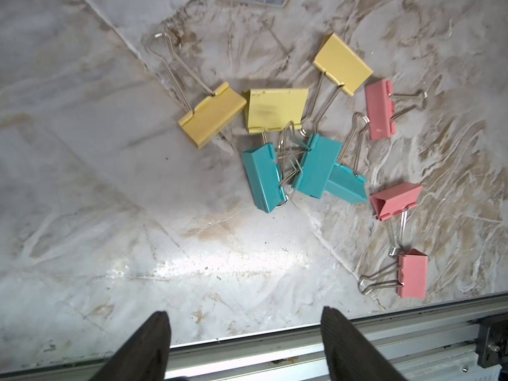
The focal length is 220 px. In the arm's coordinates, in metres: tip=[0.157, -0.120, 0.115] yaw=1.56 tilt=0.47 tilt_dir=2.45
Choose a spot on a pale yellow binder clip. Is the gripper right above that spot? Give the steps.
Pale yellow binder clip: at (203, 122)
Where the gripper would land: (209, 244)
Offset right in the picture ≈ -0.005 m
Offset up in the picture ≈ 0.096 m
Picture right, in the arm's axes = (cos(yaw), sin(yaw)) = (cos(1.56), sin(1.56)) = (0.011, 1.000)
Picture up, in the arm's axes = (-sin(yaw), cos(yaw)) = (-1.000, 0.011)
Move = offset right × picture right + offset up × picture up = -0.005 × (0.011, 1.000) + 0.096 × (-1.000, 0.011) = (-0.096, -0.004) m
Target = tip + move = (0.157, -0.120) + (-0.096, -0.004) = (0.061, -0.124) m
Distance to move = √((-0.096)² + (-0.004)²) = 0.096 m
Lined up (within 0.02 m)? 0.096 ≥ 0.02, so no
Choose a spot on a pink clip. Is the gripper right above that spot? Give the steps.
Pink clip: at (391, 200)
Where the gripper would land: (209, 244)
Offset right in the picture ≈ 0.186 m
Offset up in the picture ≈ 0.032 m
Picture right, in the arm's axes = (cos(yaw), sin(yaw)) = (cos(1.56), sin(1.56)) = (0.011, 1.000)
Picture up, in the arm's axes = (-sin(yaw), cos(yaw)) = (-1.000, 0.011)
Move = offset right × picture right + offset up × picture up = 0.186 × (0.011, 1.000) + 0.032 × (-1.000, 0.011) = (-0.030, 0.186) m
Target = tip + move = (0.157, -0.120) + (-0.030, 0.186) = (0.127, 0.066) m
Distance to move = √((-0.030)² + 0.186²) = 0.188 m
Lined up (within 0.02 m)? 0.188 ≥ 0.02, so no
